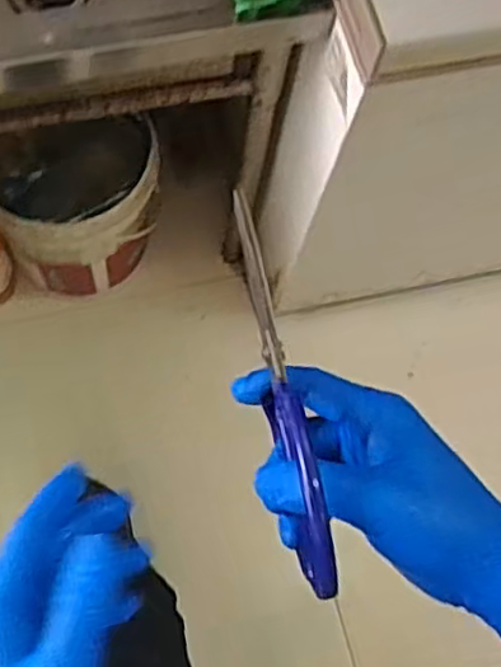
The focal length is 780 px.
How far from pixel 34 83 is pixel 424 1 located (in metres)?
0.80

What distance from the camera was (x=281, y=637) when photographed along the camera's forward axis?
1.46 m

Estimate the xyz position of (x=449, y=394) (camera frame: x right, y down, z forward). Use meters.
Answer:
(0.420, 0.125, 1.725)

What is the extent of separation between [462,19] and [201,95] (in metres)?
0.36

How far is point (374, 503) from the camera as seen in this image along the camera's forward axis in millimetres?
377

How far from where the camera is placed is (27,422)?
151.8 cm

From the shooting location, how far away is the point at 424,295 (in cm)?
161.6

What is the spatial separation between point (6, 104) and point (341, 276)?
2.272 ft

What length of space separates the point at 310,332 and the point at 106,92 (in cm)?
71.3

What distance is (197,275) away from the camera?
5.491 ft

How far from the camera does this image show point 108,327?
154.1 centimetres

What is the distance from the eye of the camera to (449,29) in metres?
0.88

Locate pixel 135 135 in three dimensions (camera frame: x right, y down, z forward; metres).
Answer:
(-0.220, -0.377, 1.443)

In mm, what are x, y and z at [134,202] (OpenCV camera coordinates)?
(-202, -227, 1315)

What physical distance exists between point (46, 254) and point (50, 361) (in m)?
0.27

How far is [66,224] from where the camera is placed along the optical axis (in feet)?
4.19

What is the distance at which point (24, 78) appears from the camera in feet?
4.56
